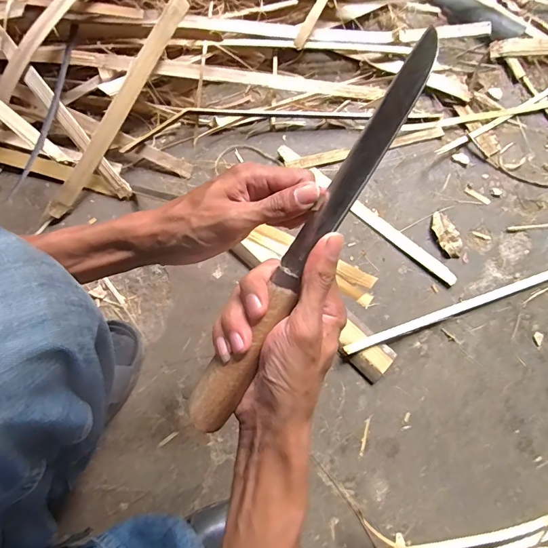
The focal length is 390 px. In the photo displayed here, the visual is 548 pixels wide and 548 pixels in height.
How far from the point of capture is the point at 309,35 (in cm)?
62.1

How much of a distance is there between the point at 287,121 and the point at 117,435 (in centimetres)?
53.3

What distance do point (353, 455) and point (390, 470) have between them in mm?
53

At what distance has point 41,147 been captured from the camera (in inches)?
20.72

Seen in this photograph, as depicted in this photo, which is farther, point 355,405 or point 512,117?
point 512,117

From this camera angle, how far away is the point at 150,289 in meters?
0.588

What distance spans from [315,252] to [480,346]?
44.0 cm

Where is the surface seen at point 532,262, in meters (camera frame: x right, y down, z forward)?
(0.390, -0.018, 0.590)

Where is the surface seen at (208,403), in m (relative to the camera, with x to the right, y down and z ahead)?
(-0.044, 0.088, 0.264)

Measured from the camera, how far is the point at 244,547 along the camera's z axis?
0.254 meters

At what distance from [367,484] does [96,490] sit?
0.363 meters

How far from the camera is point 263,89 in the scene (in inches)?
25.04

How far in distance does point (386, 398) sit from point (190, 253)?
0.390 m

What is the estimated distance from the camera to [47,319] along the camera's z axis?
0.573 ft

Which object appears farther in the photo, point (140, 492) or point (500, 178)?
point (500, 178)

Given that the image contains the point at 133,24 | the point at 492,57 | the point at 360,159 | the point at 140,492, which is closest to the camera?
the point at 360,159

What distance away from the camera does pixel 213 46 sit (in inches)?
23.56

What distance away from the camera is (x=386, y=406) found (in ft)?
1.807

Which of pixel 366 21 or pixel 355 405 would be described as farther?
pixel 366 21

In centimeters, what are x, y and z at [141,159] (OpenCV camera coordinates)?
(-21.0, -18.1, 61.7)

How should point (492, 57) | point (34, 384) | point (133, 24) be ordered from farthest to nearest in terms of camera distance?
point (492, 57)
point (133, 24)
point (34, 384)

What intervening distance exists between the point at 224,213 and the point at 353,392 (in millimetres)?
382

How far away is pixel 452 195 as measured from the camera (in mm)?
611
